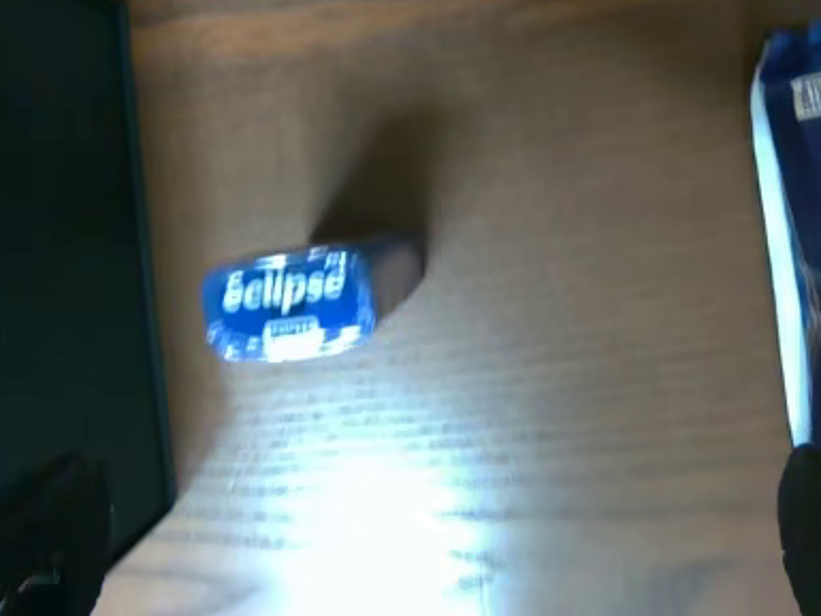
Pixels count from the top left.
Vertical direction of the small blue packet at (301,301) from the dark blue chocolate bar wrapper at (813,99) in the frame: down
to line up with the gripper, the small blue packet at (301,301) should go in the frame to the right.
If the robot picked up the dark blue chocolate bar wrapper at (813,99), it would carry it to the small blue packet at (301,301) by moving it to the left in the frame.
